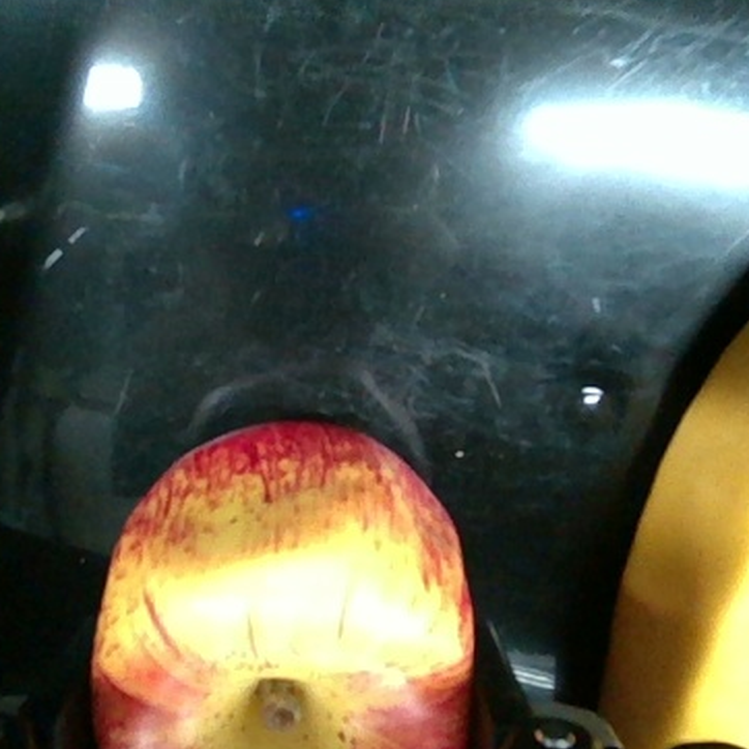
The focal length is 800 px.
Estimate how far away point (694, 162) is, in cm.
16.7
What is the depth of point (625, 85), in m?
0.163
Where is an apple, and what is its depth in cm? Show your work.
Position in the image: (284, 640)
Opposite edges: (96, 644), (472, 644)
Apparent size = 472 - 96 = 376 px
Real size: about 6.0 cm
Depth = focal length * real size / apparent size = 800 * 6.0 / 376 = 12.8 cm
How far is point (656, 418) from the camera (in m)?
0.180
